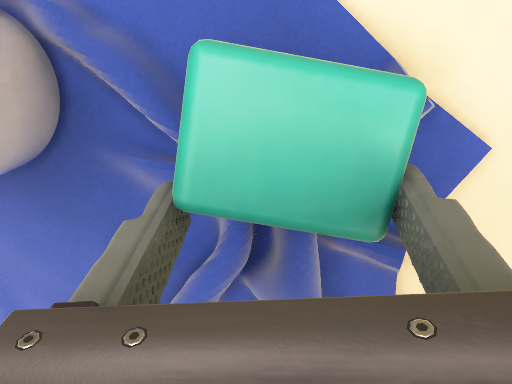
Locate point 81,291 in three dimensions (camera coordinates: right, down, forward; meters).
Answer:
(-0.047, 0.027, 0.106)

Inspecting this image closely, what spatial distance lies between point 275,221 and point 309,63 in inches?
2.14

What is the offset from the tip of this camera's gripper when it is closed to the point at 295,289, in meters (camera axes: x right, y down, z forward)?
(0.010, 0.053, 0.056)

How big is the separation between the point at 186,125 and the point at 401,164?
7.3 centimetres

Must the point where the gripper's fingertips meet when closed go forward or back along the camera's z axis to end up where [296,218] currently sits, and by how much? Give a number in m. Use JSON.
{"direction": "back", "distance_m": 0.024}

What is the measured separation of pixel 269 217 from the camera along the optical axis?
0.140 m

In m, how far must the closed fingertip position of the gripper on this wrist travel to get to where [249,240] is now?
0.077

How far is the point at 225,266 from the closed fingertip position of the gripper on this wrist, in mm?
85

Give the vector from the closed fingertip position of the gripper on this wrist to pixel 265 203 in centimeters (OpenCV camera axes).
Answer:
(-0.9, 0.3, -2.5)

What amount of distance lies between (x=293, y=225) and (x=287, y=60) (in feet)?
0.183

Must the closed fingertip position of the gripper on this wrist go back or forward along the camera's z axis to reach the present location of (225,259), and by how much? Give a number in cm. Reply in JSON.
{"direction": "forward", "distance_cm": 6.6}

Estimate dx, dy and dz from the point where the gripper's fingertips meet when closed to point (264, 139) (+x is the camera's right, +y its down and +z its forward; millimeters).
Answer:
(-9, -19, -32)

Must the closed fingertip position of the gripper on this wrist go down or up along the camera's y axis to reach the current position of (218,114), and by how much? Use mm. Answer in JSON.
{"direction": "up", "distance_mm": 26}

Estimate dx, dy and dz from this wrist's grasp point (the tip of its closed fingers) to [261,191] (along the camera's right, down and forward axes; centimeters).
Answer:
(-1.0, -0.1, -2.6)

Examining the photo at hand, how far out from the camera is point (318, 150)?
5.22 inches

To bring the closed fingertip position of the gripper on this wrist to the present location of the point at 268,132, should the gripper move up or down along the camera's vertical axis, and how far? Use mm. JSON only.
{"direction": "up", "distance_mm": 21}

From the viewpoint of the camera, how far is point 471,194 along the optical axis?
248 millimetres

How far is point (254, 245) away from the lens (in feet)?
0.837

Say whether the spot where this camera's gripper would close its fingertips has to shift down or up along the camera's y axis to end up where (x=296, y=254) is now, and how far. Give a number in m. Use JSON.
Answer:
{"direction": "down", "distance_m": 0.032}

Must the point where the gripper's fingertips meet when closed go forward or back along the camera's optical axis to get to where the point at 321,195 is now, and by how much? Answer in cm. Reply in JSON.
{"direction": "back", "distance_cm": 2.6}
